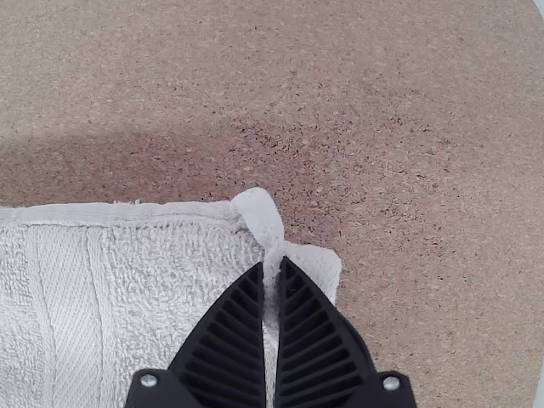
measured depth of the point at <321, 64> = 6.5 inches.
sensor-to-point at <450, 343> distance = 6.2 inches.
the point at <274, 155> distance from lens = 6.3 inches.
